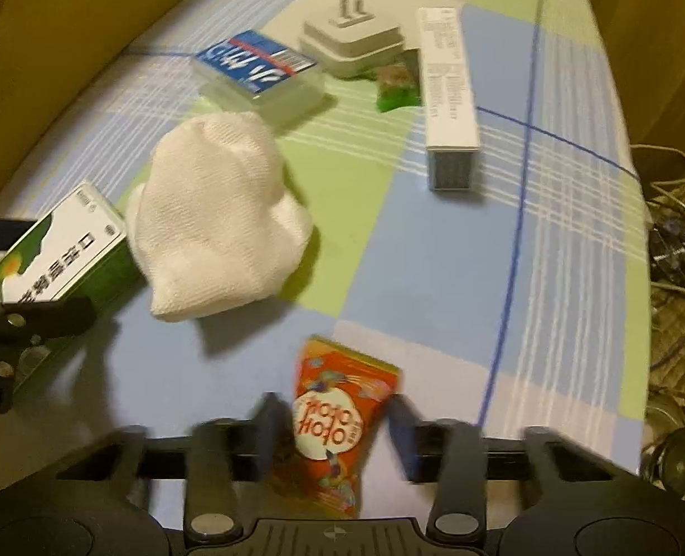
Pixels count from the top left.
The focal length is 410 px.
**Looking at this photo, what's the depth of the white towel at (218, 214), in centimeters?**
16.7 cm

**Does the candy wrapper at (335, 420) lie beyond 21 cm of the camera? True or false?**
false

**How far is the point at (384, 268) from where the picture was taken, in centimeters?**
20.2 cm

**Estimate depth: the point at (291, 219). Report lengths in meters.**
0.180 m

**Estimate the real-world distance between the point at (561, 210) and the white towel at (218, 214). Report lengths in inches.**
7.5 in

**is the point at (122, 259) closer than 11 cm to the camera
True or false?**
false

